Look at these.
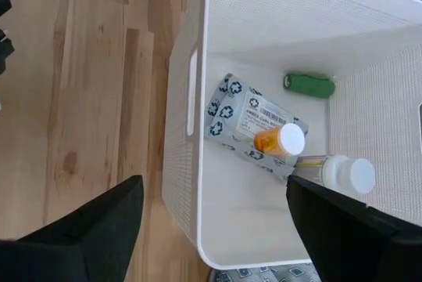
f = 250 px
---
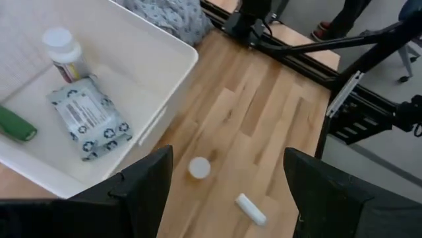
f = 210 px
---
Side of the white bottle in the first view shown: right.
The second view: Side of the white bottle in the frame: left.
